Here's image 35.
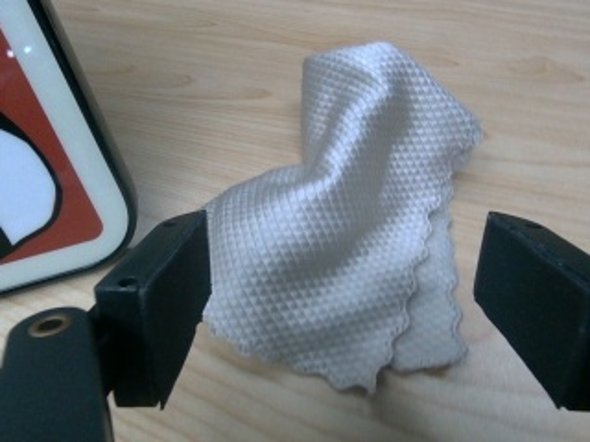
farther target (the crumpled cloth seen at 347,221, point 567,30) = point 567,30
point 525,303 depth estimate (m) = 0.079
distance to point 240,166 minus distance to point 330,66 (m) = 0.033
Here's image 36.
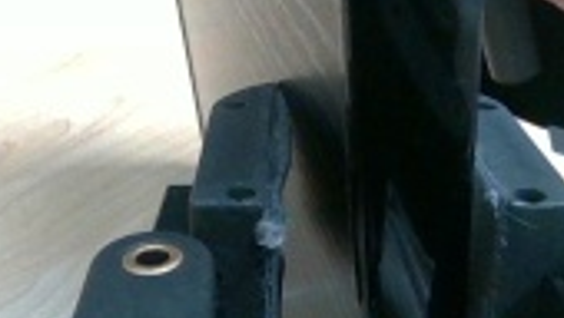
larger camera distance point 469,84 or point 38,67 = point 38,67
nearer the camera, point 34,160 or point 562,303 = point 562,303
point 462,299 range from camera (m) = 0.087
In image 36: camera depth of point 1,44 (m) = 0.501
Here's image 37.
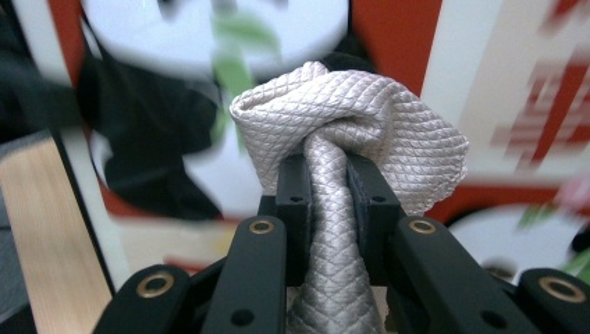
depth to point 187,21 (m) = 0.111
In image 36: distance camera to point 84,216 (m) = 0.358
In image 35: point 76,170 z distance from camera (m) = 0.142
